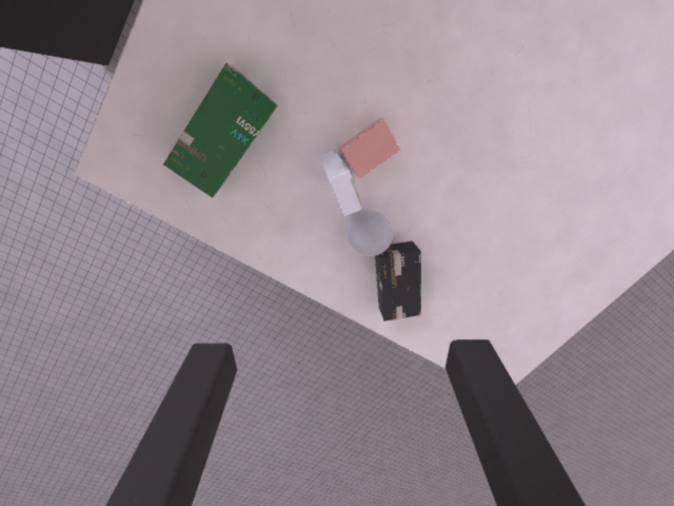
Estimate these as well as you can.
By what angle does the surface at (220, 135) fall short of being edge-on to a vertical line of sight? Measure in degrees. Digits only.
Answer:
90
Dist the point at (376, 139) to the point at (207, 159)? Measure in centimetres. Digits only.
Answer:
18
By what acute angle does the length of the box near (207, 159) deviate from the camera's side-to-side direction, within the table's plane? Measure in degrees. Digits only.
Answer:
50
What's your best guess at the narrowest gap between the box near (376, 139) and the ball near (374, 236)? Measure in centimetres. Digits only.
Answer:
4
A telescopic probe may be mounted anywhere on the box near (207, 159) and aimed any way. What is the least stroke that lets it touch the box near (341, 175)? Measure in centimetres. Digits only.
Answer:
7
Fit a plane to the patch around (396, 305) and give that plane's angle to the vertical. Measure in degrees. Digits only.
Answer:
90
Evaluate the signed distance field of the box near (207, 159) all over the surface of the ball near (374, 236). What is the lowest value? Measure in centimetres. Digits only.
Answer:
14
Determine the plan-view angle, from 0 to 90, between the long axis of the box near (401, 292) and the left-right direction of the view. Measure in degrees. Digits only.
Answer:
83
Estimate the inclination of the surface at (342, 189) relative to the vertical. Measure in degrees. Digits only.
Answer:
90
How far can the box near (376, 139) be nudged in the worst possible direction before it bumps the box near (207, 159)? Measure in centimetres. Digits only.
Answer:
8
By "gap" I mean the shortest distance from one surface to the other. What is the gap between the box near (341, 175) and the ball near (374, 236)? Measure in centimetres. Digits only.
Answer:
4
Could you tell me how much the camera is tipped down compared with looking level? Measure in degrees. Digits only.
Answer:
63
